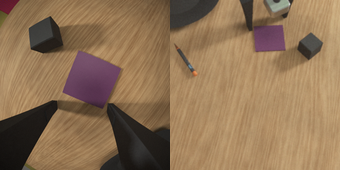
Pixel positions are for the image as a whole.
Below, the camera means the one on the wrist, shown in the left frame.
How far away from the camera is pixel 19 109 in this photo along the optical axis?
0.137 meters

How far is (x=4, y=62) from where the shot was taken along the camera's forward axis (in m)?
0.124

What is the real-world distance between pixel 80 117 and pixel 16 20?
247 mm

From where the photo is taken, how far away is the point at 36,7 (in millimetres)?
101

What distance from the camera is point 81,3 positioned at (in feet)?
0.319

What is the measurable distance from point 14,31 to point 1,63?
0.259 feet

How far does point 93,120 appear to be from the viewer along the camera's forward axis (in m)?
0.127

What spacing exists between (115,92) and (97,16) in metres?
0.122

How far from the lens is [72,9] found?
101 mm

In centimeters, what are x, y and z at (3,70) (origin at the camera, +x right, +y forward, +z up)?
(-18.2, 12.6, 3.3)

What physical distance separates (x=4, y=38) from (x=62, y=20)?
15.6 cm

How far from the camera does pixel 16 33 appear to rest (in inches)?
4.40

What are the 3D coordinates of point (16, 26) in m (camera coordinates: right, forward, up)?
(-0.147, 0.109, 0.126)

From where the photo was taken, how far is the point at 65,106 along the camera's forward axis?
0.127 meters

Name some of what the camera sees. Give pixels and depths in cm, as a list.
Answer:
- cube (45, 35): 7.8 cm
- tile (91, 79): 11.5 cm

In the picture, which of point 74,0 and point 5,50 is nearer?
point 74,0
